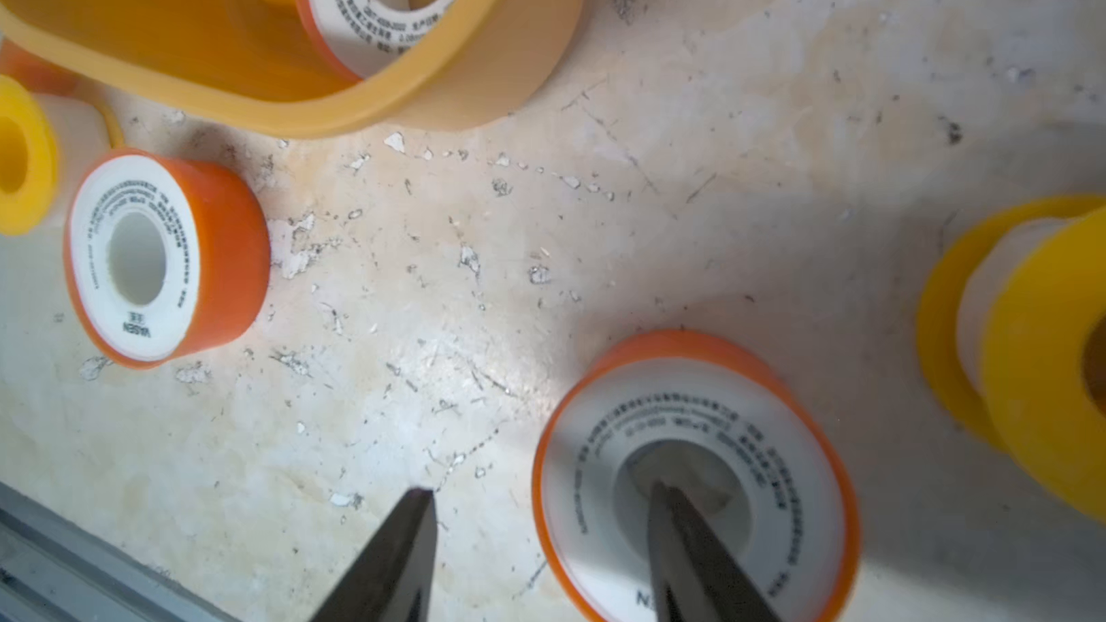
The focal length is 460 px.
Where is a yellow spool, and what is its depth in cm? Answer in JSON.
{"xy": [1049, 403], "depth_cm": 8.0}
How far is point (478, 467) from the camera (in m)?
0.15
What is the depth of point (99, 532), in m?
0.21
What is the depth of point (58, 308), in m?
0.21
